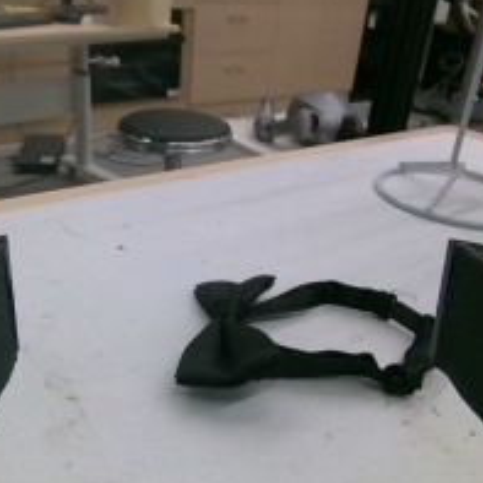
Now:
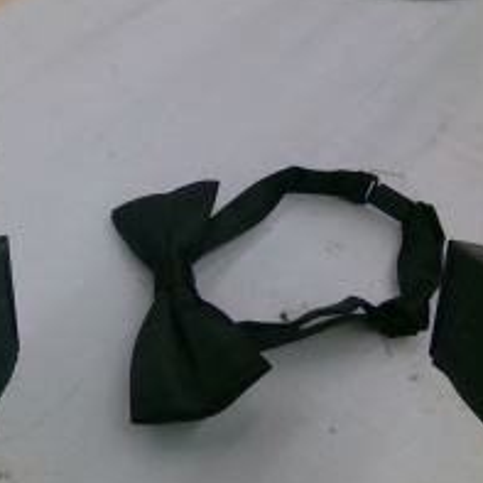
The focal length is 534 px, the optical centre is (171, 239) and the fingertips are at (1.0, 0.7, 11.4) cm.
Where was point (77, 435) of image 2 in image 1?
[132, 391]
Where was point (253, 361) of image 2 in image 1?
[273, 354]
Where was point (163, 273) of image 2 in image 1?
[220, 308]
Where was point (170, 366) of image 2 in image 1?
[211, 352]
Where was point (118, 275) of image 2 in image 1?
[189, 321]
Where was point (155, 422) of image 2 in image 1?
[193, 385]
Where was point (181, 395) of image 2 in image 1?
[215, 368]
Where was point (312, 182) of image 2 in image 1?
[348, 297]
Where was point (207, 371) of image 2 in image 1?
[238, 356]
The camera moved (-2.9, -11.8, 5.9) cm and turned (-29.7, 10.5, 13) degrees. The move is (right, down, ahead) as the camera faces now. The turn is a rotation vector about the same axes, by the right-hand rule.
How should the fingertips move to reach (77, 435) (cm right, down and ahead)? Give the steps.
Match in image 1: (132, 391)
Lens distortion: small
Without the rotation = (132, 391) rotated by (29.7, -10.5, -13) degrees = (35, 126)
Shift in y = 126 - 435 = -309 px
Pixels from centre = 126 - 239 = -113 px
Depth = (focal length * move down - pixels from centre * move ahead) / shift = (534 * (-11.8) - (-113) * 5.9) / (-309) = (-6301.2 - (-666.7)) / (-309) = -5634.5 / (-309) = 18.2 cm
Right of the camera = (x - centre x) * depth / focal length = (77 - 171) * 18.2 / 534 = -3.2 cm
Down from the camera = (y - centre y) * depth / focal length = (435 - 239) * 18.2 / 534 = 6.7 cm
From the fingertips = (right, down, depth) - fingertips = (-3.2, 6.7, 18.2) - (1.0, 0.7, 11.4) = (-4.2, 6.0, 6.8) cm
Between the fingers? no
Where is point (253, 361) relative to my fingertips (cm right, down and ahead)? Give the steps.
Match in image 1: (273, 354)
Lens distortion: small
Without the rotation = (273, 354) rotated by (29.7, -10.5, -13) degrees = (165, 57)
Shift in y = 57 - 361 = -304 px
Pixels from centre = 57 - 239 = -182 px
Depth = (focal length * move down - pixels from centre * move ahead) / shift = (534 * (-11.8) - (-182) * 5.9) / (-304) = (-6301.2 - (-1073.8)) / (-304) = -5227.4 / (-304) = 17.2 cm
Right of the camera = (x - centre x) * depth / focal length = (253 - 171) * 17.2 / 534 = 2.6 cm
Down from the camera = (y - centre y) * depth / focal length = (361 - 239) * 17.2 / 534 = 3.9 cm
From the fingertips = (right, down, depth) - fingertips = (2.6, 3.9, 17.2) - (1.0, 0.7, 11.4) = (1.6, 3.2, 5.8) cm
Between the fingers? no
